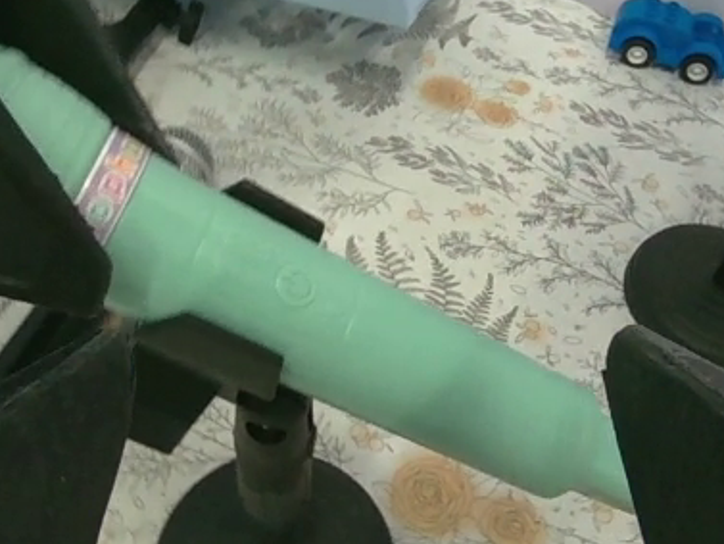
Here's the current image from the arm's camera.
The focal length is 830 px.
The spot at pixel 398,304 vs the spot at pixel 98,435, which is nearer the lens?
I'd say the spot at pixel 98,435.
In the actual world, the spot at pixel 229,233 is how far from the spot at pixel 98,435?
It's about 57 millimetres.
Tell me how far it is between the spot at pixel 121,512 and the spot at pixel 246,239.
Looks like 270 millimetres.
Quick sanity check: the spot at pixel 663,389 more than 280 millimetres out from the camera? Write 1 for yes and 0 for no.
0
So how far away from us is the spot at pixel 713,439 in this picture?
Close to 103 millimetres.
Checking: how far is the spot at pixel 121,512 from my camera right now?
Roughly 401 millimetres from the viewpoint.
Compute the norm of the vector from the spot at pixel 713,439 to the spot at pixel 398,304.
I'd say 99 millimetres.
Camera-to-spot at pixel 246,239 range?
Depth: 178 millimetres.
